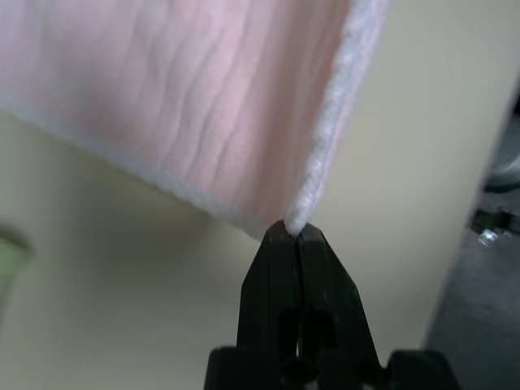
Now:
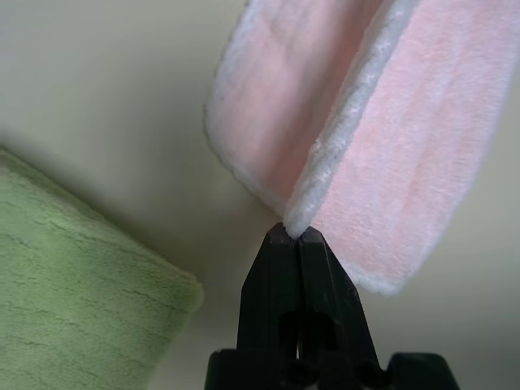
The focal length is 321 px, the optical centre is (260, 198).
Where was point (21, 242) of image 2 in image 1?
out of view
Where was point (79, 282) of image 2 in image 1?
out of view
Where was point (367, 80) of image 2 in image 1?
moved
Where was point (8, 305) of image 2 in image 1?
out of view
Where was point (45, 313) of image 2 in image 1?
out of view
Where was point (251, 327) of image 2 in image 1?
on the gripper
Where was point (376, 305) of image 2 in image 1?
[208, 220]
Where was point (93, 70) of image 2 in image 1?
out of view
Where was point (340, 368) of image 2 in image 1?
on the gripper
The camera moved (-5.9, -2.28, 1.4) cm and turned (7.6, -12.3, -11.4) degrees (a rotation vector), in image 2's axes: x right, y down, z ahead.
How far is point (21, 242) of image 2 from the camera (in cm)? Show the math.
In image 1: out of view, so can't triangulate
Depth ≈ 14.3 cm
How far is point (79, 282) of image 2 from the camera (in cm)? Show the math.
In image 1: out of view, so can't triangulate
Depth ≈ 14.9 cm
